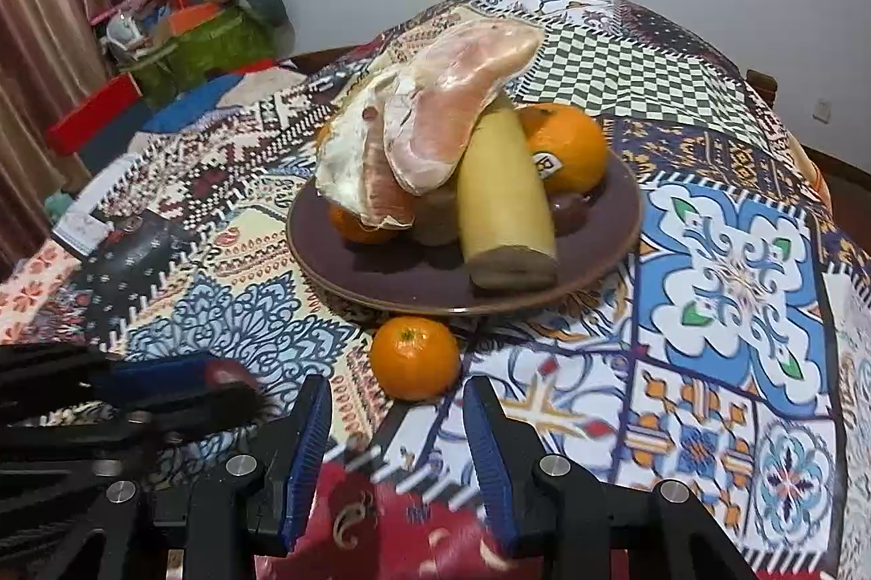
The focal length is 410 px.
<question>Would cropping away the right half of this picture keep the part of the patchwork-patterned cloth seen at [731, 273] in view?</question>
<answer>no</answer>
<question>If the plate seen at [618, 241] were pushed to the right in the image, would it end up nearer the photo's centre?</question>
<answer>no</answer>
